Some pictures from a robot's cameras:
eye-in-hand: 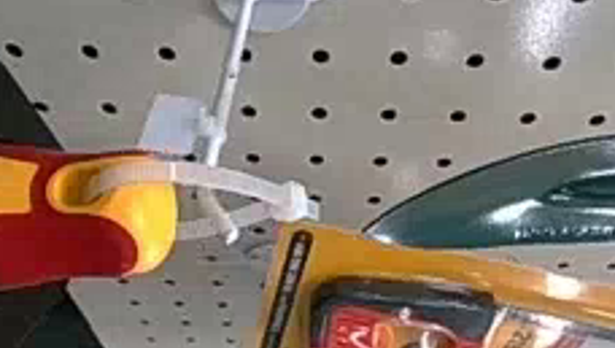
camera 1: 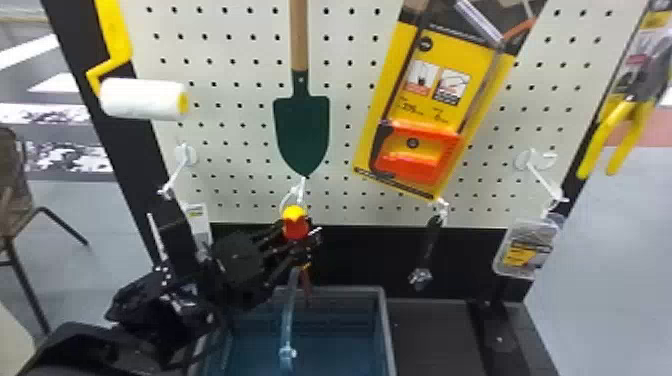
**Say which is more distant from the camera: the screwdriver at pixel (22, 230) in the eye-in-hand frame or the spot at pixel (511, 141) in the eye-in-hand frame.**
Looks like the spot at pixel (511, 141) in the eye-in-hand frame.

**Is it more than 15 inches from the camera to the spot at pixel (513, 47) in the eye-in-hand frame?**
No.

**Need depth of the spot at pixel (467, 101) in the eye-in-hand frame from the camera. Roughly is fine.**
It's 9 inches away.

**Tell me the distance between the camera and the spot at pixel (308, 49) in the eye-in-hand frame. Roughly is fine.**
It's about 9 inches away.

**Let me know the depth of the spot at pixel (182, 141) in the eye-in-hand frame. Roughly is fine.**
6 inches, roughly.

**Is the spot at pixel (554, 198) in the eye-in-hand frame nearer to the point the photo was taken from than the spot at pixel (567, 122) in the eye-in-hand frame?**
Yes.

